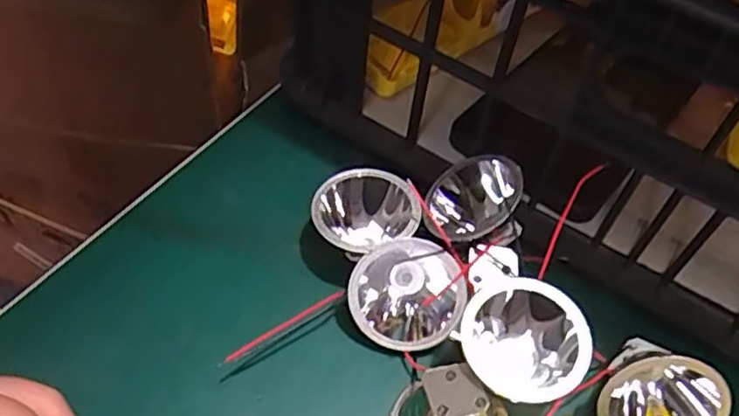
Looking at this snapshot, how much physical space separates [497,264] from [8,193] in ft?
2.025

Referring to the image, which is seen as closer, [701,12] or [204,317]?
[701,12]

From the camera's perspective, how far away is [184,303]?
273mm

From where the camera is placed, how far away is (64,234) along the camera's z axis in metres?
0.750

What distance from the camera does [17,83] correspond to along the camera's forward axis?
1.814 ft

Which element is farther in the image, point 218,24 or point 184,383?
point 218,24

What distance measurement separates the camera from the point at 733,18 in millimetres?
193

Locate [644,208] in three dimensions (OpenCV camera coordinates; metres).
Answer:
(0.125, 0.000, 0.303)

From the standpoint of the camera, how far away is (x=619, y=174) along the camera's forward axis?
0.872 ft

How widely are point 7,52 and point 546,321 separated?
0.476 meters

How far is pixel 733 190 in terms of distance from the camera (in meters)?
0.232

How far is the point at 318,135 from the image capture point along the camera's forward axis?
1.091 ft

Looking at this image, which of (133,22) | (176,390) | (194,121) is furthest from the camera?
(194,121)

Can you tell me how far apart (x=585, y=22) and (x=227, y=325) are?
17.6 centimetres

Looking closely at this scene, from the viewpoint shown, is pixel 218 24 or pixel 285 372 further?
pixel 218 24

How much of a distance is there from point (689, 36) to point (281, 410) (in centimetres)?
19.0

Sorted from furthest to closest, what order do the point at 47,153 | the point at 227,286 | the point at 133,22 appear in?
1. the point at 47,153
2. the point at 133,22
3. the point at 227,286

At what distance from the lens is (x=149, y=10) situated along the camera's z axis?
46.1cm

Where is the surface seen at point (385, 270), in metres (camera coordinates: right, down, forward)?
(0.007, 0.026, 0.280)

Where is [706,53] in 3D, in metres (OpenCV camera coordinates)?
(0.106, -0.048, 0.209)

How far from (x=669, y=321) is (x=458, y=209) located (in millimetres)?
99

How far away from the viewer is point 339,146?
329 millimetres

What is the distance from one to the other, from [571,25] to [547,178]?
0.082 meters
